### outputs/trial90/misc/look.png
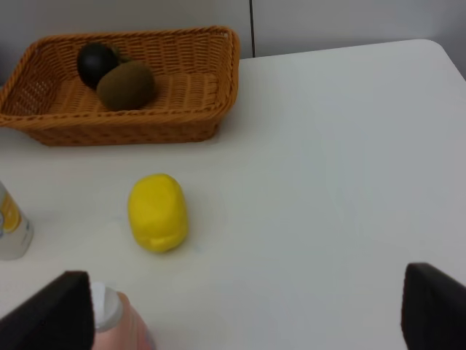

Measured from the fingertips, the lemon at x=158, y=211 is 29.9 cm away.
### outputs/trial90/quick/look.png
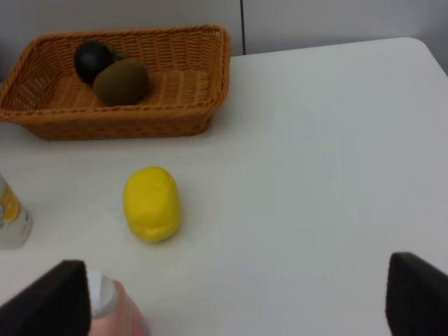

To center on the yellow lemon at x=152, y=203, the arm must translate left.
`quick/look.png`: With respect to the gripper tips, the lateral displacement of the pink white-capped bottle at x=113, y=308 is 7.6 cm left.
